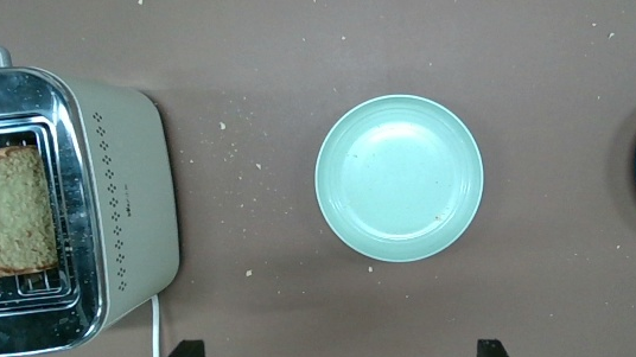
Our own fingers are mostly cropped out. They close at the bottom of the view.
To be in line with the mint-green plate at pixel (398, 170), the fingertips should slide 4 centimetres right.
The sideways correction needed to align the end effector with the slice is 28 centimetres left.
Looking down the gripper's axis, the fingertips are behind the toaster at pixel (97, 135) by 25 centimetres.
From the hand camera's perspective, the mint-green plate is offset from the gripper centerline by 3 centimetres up.
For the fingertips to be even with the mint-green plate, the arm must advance 40 centimetres.
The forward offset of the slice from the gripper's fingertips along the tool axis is 21 centimetres.
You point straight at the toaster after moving 24 centimetres left and 8 centimetres up.
